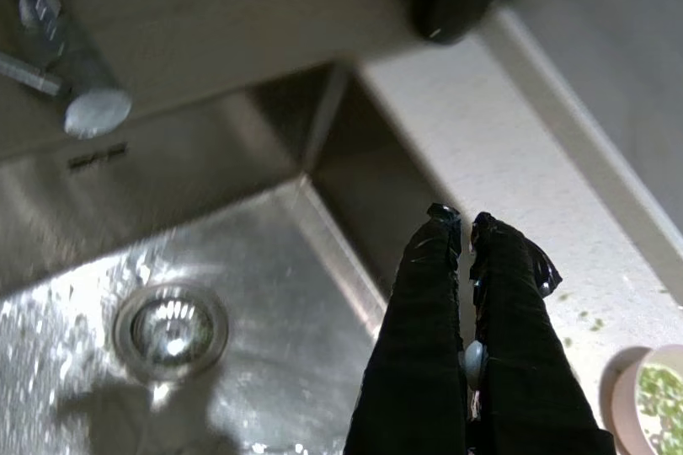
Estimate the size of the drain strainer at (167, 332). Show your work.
Actual size: about 11.7 cm
Edge pixels: (114, 332), (226, 332)
Size in the image = 226 - 114 = 112 px
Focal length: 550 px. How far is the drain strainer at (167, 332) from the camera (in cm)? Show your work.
Distance = focal length * actual size / size in the image = 550 * 11.7 / 112 = 57.5 cm
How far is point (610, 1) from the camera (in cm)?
49.0
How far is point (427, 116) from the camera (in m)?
0.579
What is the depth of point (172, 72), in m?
0.483
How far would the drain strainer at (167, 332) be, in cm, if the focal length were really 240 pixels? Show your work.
Distance = focal length * actual size / size in the image = 240 * 11.7 / 112 = 25.1 cm
